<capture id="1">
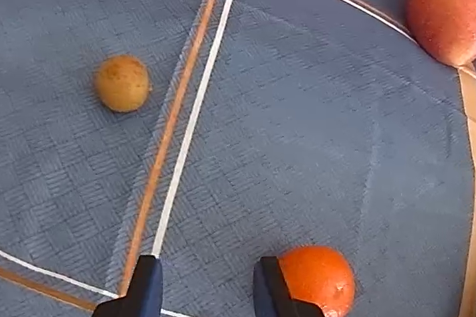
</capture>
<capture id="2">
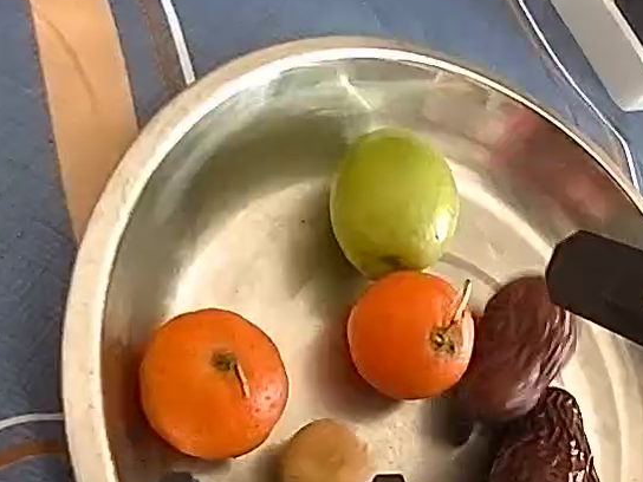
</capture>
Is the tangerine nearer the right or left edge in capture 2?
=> left
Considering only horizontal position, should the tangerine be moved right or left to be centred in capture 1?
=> left
